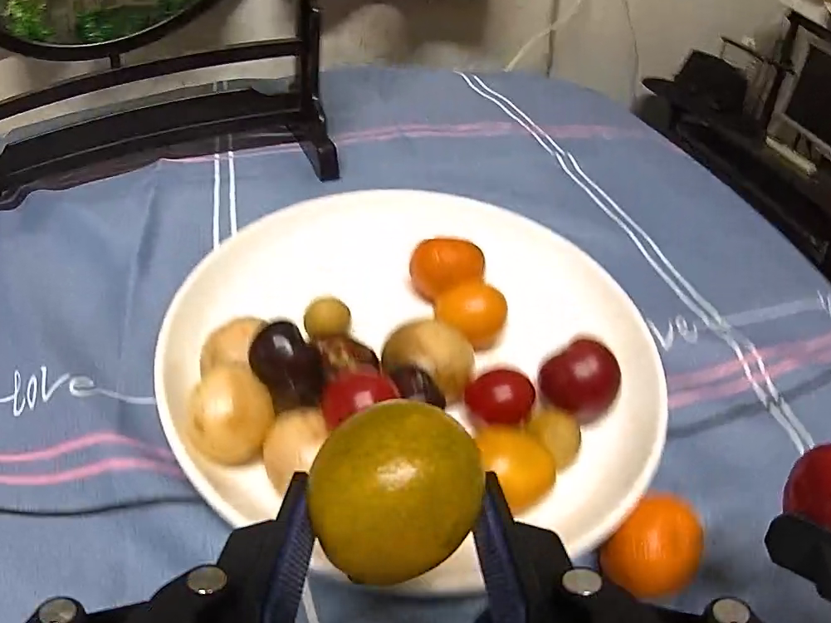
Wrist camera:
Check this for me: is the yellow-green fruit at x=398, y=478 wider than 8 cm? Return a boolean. False
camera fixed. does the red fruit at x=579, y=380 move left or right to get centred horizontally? left
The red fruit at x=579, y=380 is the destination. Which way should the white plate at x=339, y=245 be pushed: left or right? right
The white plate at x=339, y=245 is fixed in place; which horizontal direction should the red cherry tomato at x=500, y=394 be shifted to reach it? left
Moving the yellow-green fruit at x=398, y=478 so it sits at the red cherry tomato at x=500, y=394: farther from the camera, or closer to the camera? farther
